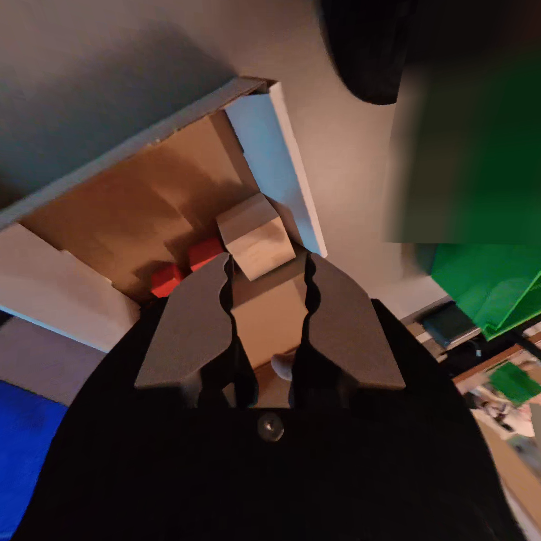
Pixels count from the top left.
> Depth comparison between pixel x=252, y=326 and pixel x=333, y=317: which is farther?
pixel x=252, y=326
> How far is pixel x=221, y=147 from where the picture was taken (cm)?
14.1 centimetres
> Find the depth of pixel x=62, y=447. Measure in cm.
5.0 centimetres
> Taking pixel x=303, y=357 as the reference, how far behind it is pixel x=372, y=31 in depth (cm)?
3.9 centimetres
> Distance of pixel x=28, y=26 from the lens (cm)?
9.1 centimetres
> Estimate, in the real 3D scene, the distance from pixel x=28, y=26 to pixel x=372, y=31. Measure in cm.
15.5 centimetres
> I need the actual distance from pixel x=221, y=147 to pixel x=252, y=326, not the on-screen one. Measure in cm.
13.1 centimetres
